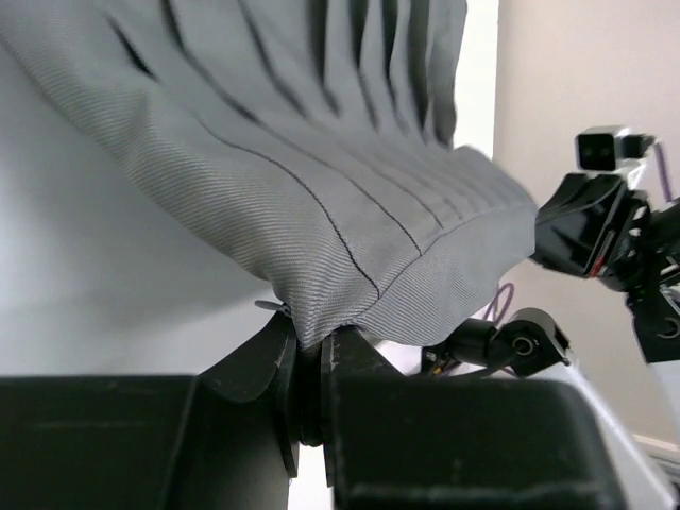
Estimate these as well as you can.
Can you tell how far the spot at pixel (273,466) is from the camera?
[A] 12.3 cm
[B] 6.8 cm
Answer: B
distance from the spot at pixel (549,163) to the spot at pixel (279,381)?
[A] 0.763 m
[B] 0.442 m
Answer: A
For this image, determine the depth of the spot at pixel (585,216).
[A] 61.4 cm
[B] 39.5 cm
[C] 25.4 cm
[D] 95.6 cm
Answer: B
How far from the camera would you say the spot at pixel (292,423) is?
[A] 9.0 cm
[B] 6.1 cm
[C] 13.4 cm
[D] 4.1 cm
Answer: A
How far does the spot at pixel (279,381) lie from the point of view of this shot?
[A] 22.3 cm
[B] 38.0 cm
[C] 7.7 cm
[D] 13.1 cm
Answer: C
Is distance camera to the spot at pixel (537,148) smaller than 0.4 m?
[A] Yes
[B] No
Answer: B
